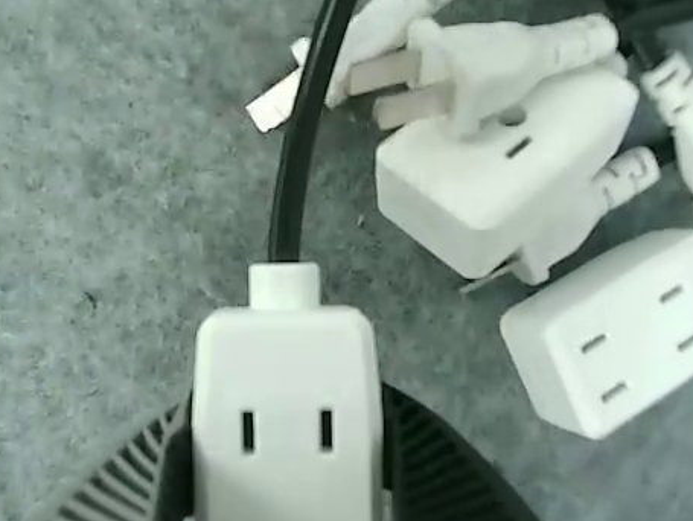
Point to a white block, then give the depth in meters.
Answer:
[497,169], 0.117 meters

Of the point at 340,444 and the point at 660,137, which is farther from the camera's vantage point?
the point at 660,137

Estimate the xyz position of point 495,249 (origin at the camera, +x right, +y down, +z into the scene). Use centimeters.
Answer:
(2.5, -0.2, 11.9)

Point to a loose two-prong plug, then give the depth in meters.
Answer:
[482, 57], 0.118 meters

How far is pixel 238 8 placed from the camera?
0.412 feet

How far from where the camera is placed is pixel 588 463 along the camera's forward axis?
159 millimetres

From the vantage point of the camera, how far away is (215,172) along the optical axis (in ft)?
0.434

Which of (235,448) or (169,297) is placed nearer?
(235,448)

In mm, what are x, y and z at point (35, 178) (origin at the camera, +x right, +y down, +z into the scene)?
(-58, -15, 126)

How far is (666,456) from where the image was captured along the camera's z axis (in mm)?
164

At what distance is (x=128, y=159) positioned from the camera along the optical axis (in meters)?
0.129

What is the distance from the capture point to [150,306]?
0.134 meters

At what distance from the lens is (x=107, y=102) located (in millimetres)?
126

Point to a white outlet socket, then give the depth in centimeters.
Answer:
(288, 460), 10.5 centimeters

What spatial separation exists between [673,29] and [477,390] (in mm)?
87

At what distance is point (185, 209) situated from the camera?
132mm

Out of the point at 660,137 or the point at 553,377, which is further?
the point at 660,137

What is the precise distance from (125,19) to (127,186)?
30 millimetres

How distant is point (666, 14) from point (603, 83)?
2.2cm
